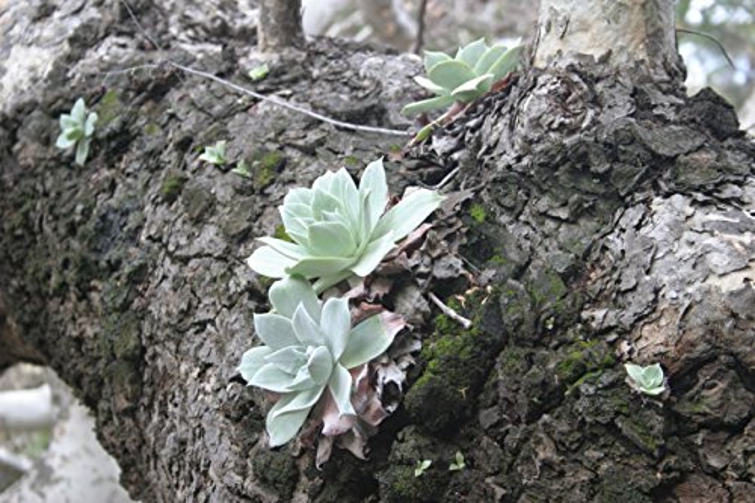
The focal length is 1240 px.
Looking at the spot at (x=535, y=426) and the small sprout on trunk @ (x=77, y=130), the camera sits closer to the spot at (x=535, y=426).
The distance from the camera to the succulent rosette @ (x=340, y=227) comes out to 0.810 metres.
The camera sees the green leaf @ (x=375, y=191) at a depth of 0.847 metres.
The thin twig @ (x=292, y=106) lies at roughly 1.006 metres from the camera.
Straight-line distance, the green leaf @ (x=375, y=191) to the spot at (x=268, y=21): 0.323 metres.
